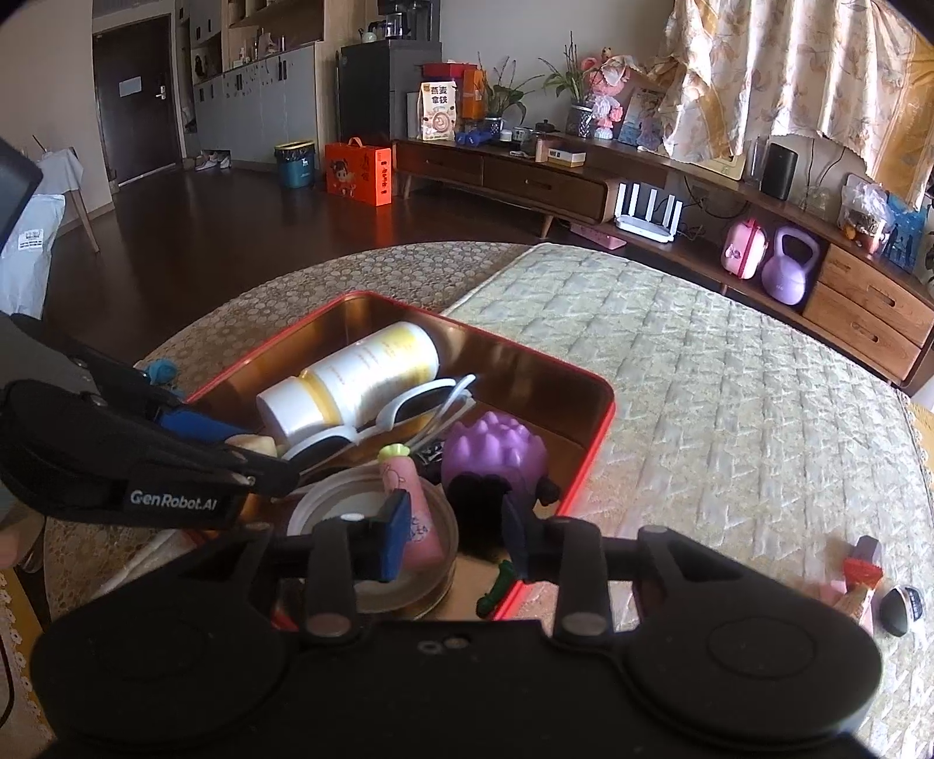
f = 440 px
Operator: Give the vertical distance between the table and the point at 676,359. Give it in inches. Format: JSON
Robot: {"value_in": 0.0}
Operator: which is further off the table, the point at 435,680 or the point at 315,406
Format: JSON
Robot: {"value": "point at 435,680"}
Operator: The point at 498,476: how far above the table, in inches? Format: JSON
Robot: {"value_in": 2.0}
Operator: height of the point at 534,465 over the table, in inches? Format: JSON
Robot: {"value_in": 2.0}
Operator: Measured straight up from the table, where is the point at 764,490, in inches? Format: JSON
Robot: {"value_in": 0.0}
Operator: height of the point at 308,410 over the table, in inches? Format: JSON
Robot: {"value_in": 2.0}
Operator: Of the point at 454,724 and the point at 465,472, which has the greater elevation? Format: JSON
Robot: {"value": "point at 454,724"}
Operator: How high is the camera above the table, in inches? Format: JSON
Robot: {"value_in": 7.9}
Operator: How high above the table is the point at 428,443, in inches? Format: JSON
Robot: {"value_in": 1.3}
